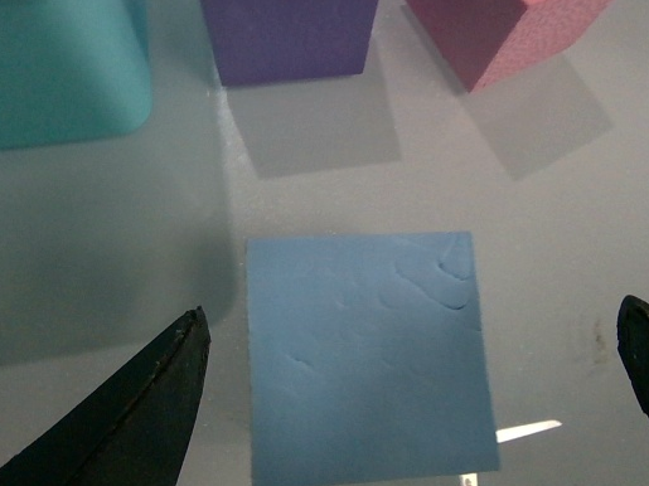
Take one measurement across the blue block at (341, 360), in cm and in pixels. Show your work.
Real size ≈ 5.7 cm
Opposite edges: (251, 365), (482, 354)
Apparent size = √((482 - 251)² + (365 - 354)²) = 231 px
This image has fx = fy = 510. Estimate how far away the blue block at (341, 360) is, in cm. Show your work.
Distance = focal length · real size / apparent size = 510 · 5.7 / 231 = 12.6 cm
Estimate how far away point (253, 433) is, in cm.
11.3
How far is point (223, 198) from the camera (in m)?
0.197
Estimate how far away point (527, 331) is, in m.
0.194
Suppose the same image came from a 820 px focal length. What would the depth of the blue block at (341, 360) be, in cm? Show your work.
Distance = focal length · real size / apparent size = 820 · 5.7 / 231 = 20.2 cm
